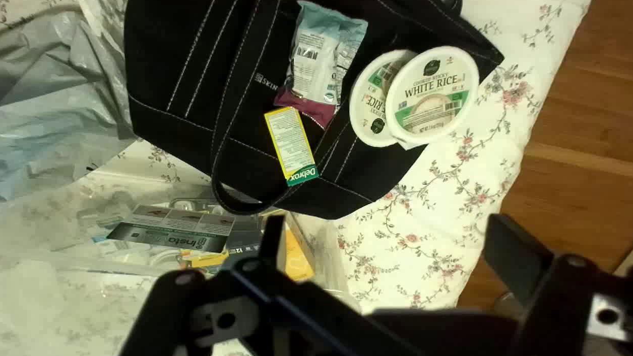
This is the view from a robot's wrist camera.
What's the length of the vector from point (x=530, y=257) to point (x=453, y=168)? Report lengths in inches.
20.8
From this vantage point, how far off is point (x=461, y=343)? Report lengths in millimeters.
85
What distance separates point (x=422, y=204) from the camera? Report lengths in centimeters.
67.1
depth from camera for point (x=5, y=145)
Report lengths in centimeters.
44.4
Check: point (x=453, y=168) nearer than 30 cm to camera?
no
